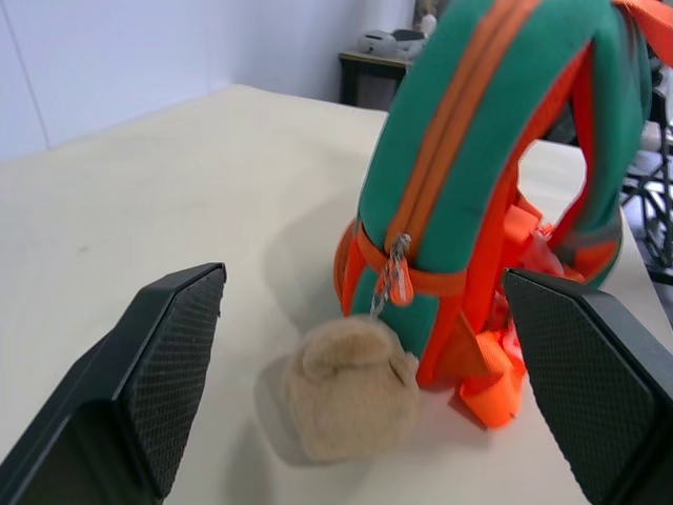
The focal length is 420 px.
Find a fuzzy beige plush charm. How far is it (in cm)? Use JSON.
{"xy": [372, 384], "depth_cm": 17.8}
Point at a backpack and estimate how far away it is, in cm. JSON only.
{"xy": [445, 220], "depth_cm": 16.8}
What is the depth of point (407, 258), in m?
0.179
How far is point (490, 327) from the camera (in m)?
0.226
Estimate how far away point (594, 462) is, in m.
0.067
